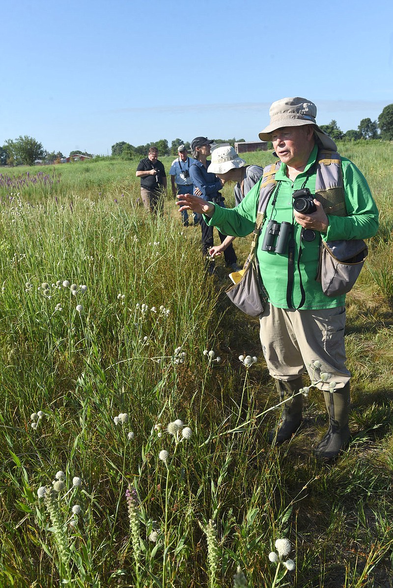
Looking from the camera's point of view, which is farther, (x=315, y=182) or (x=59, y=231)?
(x=59, y=231)

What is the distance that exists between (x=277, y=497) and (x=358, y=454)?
0.71m

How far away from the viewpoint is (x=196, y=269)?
432cm

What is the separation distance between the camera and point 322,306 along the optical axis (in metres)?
2.29

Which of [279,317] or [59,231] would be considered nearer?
[279,317]

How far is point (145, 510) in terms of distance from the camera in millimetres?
1517

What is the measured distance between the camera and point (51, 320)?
2846mm

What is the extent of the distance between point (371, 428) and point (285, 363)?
68 centimetres

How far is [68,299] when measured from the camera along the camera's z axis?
10.2 feet

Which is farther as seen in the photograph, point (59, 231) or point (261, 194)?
point (59, 231)

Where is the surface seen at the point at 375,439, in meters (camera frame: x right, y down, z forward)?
(1.22, 0.99, 2.68)

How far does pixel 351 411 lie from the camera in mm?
2871

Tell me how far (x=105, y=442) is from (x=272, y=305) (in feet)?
4.17

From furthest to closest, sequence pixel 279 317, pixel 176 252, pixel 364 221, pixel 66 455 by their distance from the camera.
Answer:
pixel 176 252 → pixel 279 317 → pixel 364 221 → pixel 66 455

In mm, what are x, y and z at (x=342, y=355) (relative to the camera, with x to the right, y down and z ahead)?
(896, 379, 2422)

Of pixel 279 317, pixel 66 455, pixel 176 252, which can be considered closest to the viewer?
pixel 66 455

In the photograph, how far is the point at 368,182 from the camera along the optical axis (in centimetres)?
902

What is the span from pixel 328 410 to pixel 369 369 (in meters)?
1.09

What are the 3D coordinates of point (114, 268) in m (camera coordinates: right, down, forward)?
(-0.75, -0.23, 3.62)

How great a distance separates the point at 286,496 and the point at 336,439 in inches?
22.7

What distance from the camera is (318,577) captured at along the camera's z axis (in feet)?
5.72

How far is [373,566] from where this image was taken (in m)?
1.36

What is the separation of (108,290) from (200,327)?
0.88m
